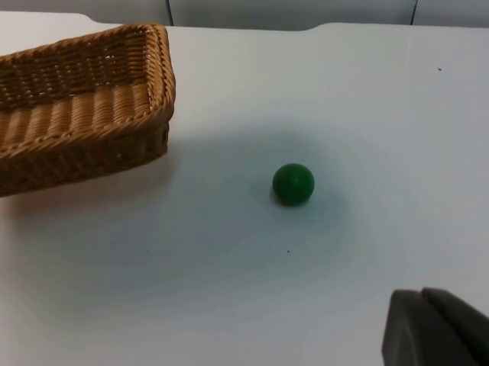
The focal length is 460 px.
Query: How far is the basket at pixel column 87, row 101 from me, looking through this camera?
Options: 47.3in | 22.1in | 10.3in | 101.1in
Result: 22.1in
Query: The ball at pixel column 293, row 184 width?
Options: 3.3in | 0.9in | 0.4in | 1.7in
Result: 1.7in
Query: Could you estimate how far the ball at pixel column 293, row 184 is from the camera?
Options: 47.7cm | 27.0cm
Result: 47.7cm
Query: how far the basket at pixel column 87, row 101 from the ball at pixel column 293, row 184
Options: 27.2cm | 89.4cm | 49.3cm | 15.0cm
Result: 27.2cm
